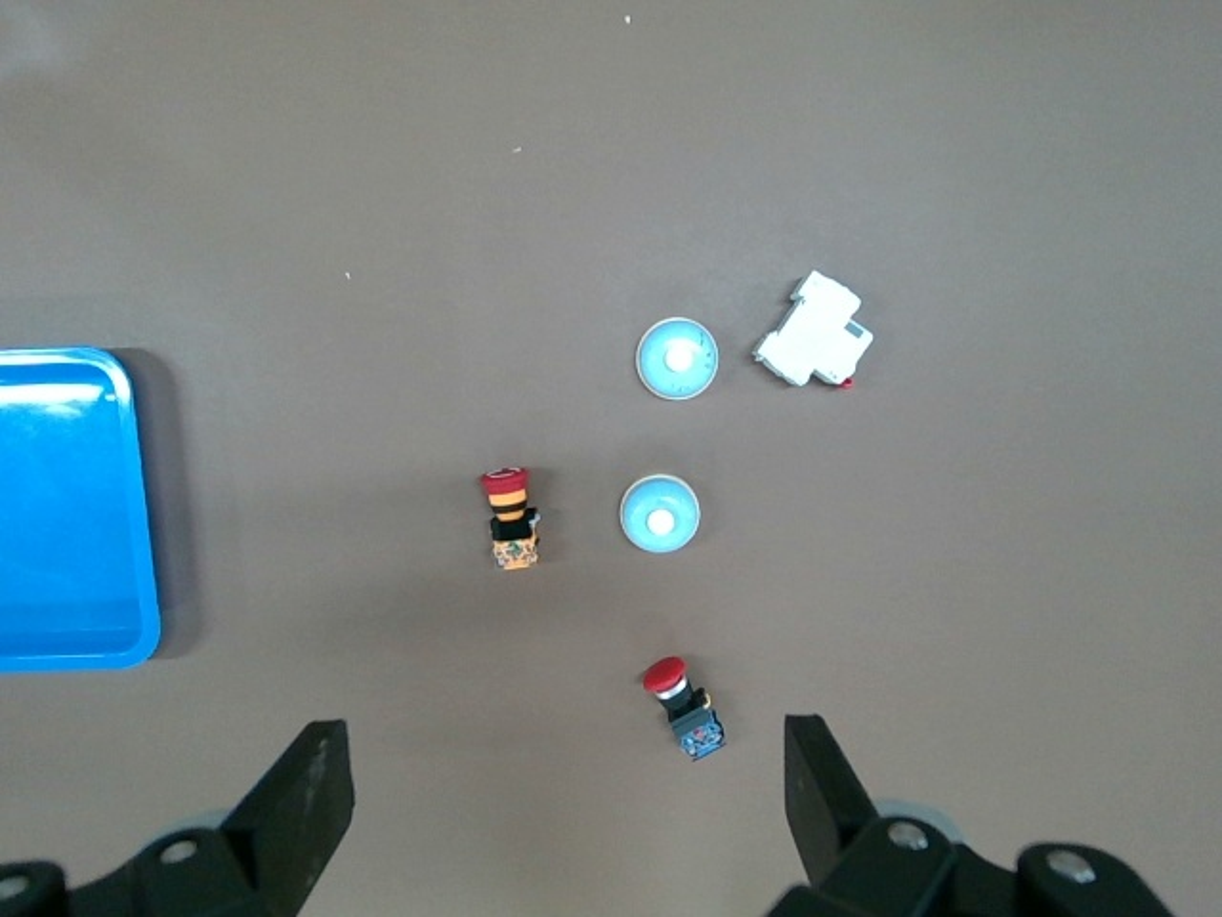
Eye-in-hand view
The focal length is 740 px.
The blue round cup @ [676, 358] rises 30 millimeters from the table.
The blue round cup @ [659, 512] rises 41 millimeters from the table.
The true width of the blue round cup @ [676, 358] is 62 millimeters.
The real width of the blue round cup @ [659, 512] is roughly 61 millimeters.
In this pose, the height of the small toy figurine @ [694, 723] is 34 millimeters.
